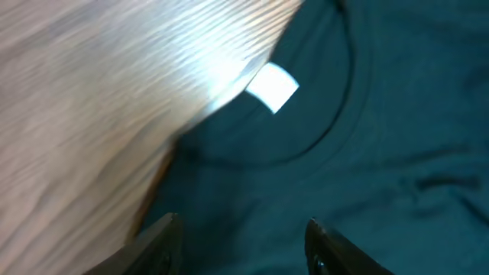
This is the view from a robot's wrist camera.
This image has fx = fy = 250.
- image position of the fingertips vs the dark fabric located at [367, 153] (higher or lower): lower
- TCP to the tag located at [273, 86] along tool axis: 14 cm
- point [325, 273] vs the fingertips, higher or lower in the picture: lower
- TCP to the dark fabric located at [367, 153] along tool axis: 14 cm
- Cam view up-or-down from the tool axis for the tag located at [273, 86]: up
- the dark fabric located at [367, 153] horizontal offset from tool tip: right 12 cm
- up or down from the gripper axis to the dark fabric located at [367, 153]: down
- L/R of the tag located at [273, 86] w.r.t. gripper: right
